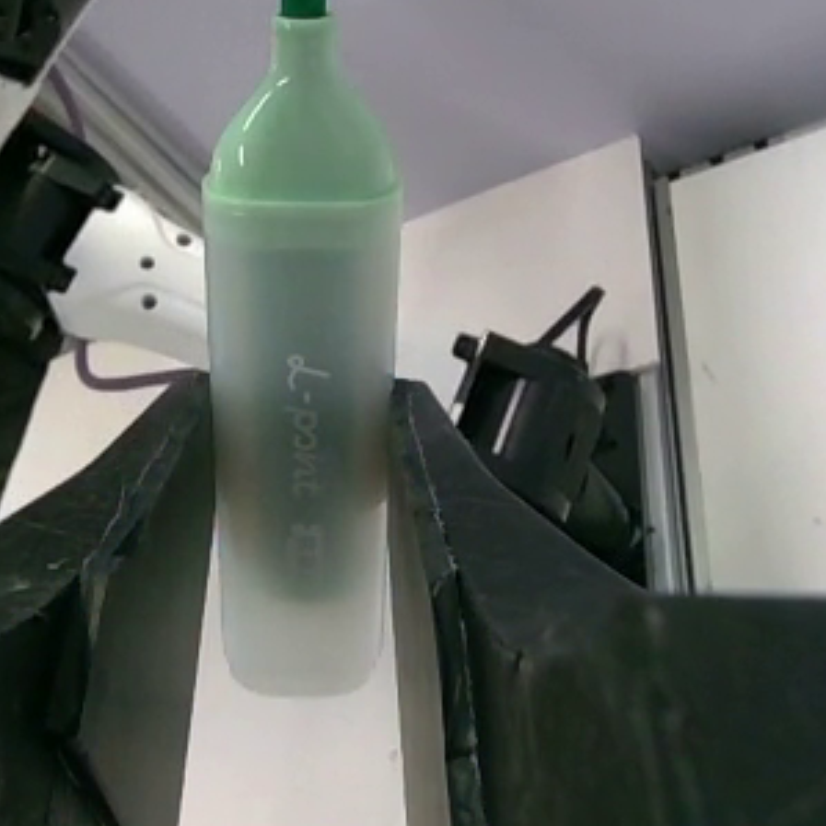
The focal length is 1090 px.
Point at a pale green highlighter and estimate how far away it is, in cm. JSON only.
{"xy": [305, 175], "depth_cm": 12.6}
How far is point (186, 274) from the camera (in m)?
0.512
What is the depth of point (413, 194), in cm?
82.1
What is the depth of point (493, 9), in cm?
68.4
